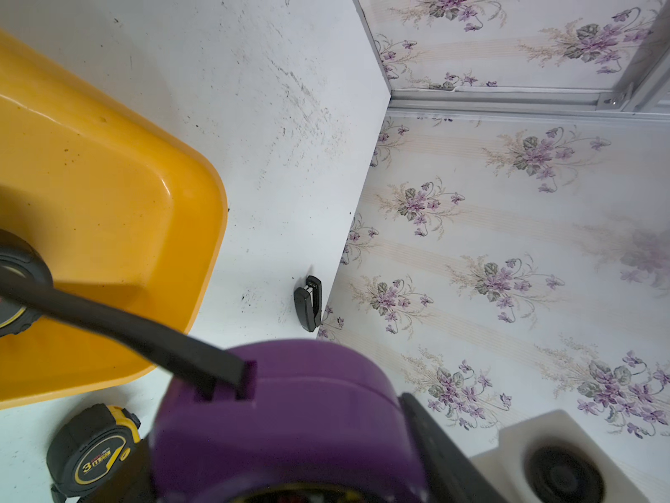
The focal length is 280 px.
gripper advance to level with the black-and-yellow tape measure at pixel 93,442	0.075 m
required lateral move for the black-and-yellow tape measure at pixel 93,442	Left
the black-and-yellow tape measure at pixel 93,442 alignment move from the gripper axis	0.167 m to the left, 0.147 m down
